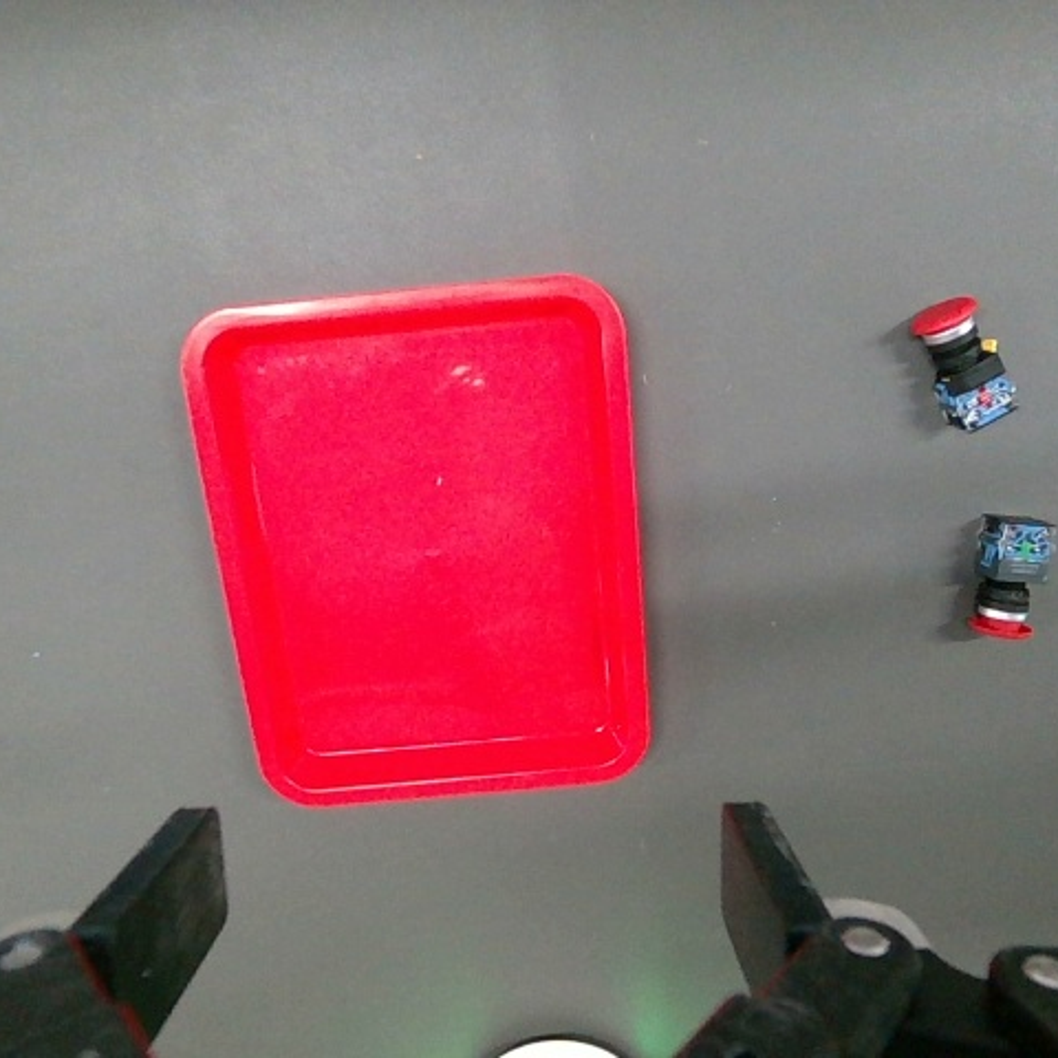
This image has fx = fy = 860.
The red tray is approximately 26.3 centimeters in width.
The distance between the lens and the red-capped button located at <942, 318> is 50.6 centimeters.
